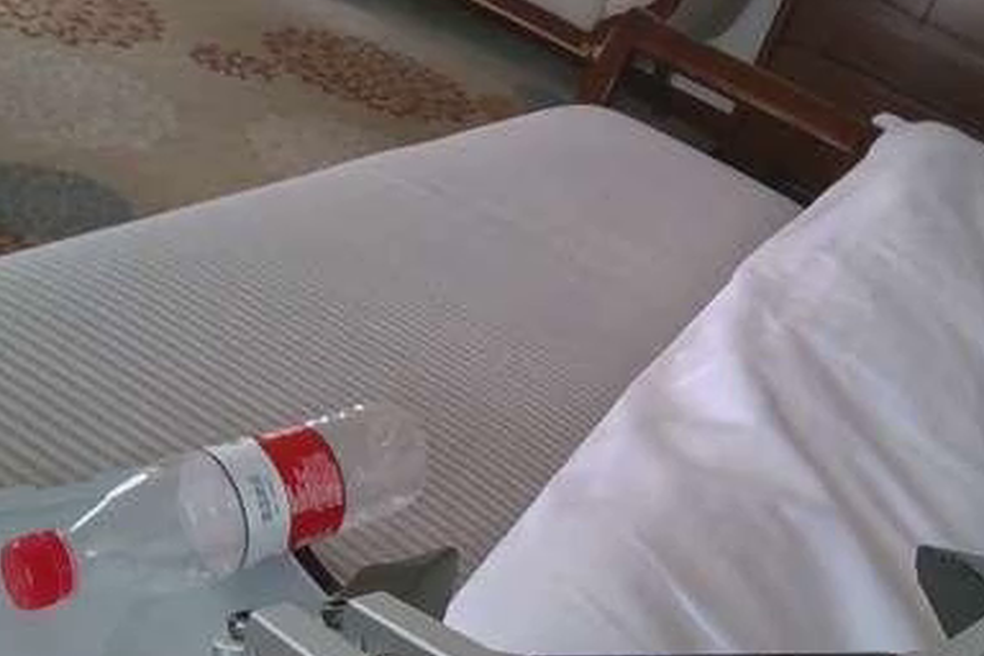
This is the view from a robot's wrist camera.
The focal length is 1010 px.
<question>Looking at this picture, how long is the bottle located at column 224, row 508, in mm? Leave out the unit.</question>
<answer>211</answer>
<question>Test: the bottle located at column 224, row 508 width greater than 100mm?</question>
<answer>no</answer>
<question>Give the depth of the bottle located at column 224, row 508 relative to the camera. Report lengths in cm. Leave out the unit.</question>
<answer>47.1</answer>
